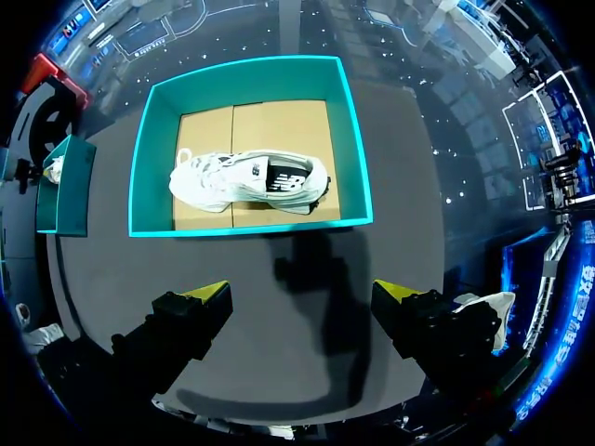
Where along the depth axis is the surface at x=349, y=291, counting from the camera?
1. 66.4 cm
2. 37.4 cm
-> 2
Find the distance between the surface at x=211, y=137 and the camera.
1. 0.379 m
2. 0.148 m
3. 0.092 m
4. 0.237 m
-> 1
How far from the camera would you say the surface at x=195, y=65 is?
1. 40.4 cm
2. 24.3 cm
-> 1
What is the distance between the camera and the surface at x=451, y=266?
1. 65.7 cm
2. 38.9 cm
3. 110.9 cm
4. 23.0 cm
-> 3
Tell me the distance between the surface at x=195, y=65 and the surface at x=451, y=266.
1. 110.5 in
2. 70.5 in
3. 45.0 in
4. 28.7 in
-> 2
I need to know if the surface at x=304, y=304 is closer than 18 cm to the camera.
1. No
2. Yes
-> 1
